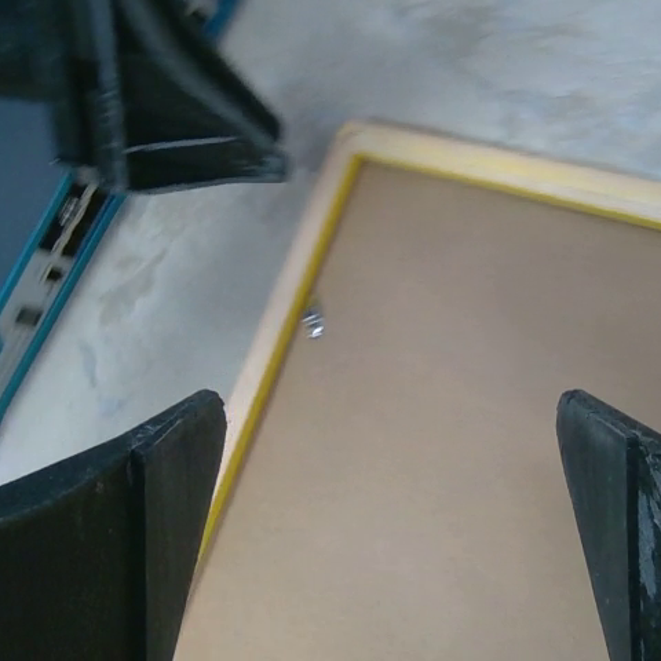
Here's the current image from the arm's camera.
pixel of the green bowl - Not in frame.
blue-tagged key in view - NO.
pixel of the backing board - column 490, row 384
